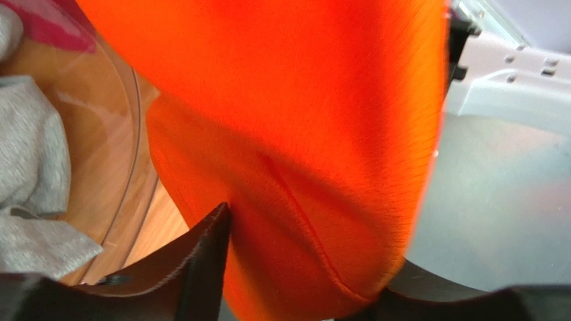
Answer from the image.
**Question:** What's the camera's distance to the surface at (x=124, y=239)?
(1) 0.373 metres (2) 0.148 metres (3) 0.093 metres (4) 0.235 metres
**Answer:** 4

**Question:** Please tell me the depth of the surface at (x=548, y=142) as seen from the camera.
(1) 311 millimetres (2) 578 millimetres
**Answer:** 2

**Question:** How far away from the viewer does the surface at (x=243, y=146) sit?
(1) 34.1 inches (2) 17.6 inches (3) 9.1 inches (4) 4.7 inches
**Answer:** 4

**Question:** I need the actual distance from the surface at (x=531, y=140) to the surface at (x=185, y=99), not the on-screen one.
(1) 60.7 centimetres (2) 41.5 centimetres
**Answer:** 1

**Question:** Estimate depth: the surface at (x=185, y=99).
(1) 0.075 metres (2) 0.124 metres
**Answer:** 2

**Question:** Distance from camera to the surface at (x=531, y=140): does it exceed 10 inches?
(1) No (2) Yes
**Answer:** 2

